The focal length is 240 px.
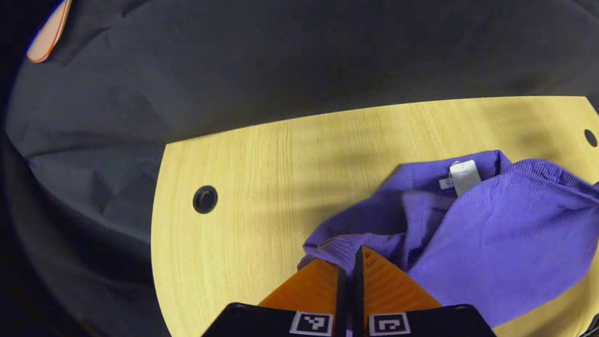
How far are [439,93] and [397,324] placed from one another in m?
0.370

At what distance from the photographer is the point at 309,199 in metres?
0.348

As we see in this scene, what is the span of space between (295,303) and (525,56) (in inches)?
16.31

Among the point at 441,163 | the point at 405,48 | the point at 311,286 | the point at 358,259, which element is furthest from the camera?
the point at 441,163

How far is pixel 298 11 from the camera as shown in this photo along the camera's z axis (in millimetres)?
162

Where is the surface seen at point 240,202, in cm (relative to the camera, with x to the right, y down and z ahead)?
(-9.9, 6.3, 37.5)

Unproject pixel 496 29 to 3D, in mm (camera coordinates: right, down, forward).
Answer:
(209, -181, 141)

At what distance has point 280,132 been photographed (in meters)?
0.408

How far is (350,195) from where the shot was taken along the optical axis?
33.4 cm

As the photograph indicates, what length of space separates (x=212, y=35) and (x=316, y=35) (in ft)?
0.342

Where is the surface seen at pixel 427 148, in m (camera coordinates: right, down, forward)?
(0.204, -0.036, 0.330)

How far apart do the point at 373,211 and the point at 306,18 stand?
0.280 meters

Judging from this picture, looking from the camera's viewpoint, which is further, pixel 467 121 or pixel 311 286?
pixel 467 121

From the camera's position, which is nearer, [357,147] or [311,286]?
[311,286]

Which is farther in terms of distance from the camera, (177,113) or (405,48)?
(177,113)

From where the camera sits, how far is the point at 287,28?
0.599ft

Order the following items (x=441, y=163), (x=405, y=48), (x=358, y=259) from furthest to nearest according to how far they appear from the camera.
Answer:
(x=441, y=163), (x=405, y=48), (x=358, y=259)

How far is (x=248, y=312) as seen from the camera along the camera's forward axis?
7.2 centimetres

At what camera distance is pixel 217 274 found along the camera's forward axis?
329 mm

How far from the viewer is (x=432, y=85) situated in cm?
28.1

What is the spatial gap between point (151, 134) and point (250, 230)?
0.864 feet

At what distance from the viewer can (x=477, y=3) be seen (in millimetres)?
114

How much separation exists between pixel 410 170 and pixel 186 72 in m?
0.339
